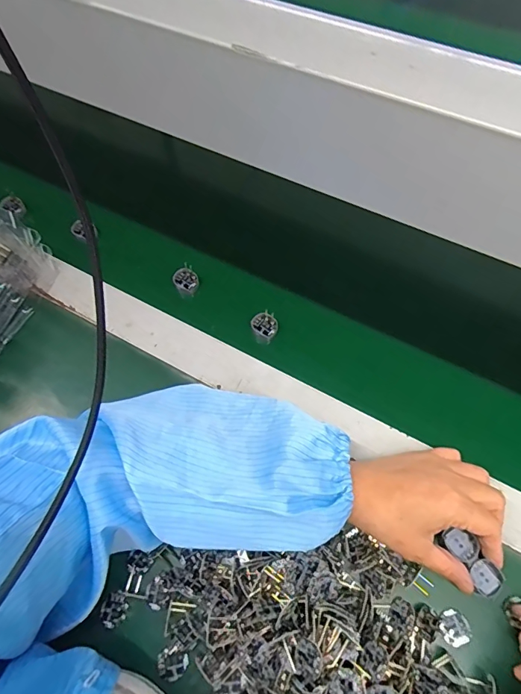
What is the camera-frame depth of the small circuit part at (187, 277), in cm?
49.4
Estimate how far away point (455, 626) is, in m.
0.340
